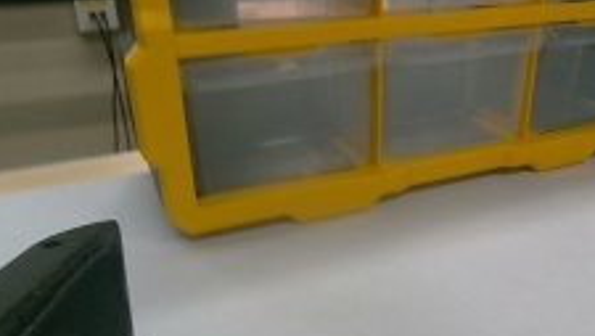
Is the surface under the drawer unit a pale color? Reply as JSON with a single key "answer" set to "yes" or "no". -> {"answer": "yes"}
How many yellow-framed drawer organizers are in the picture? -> One
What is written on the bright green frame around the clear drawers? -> The frame is yellow, not green, and no writing is visible on it.
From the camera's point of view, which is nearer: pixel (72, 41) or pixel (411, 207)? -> Pixel (411, 207).
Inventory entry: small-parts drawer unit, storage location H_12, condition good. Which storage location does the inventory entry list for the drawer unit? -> H_12
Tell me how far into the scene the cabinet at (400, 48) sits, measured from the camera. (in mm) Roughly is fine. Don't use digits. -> Three hundred forty-five millimetres.
